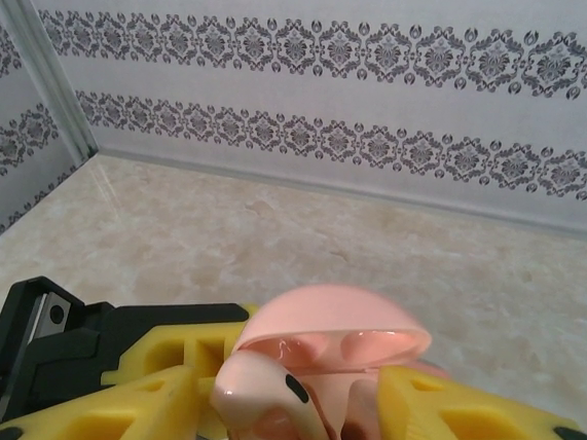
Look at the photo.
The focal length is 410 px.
**Using depth, how far is the charging case at [332, 326] from the patterned wall at [368, 53]? A rough figure will do. Reply in plain English.**
~488 mm

**What's the depth of point [172, 389] in this frame? A rough figure will do. Reply in plain English.**
It's 77 mm away.

**is the patterned wall at [368, 53] nearer to camera compared to the charging case at [332, 326]**
No

**From where this photo was taken, how far away is the pale salmon earbud at [265, 393]? A rough figure will do. Reply in plain English.**
Maybe 79 mm.

**Is it point [399, 411] or point [575, 14] that's closer to the camera? Reply in plain English.**
Point [399, 411] is closest.

**Give the depth of point [544, 21] relative to the camera. A rough figure will do. Reply in plain English.**
It's roughly 423 mm from the lens.

**Which one's further back, point [69, 257] or point [62, 186]? Reply in plain English.**
Point [62, 186] is the farther one.

**Less than 330 mm between the lens and point [8, 36]?**
No

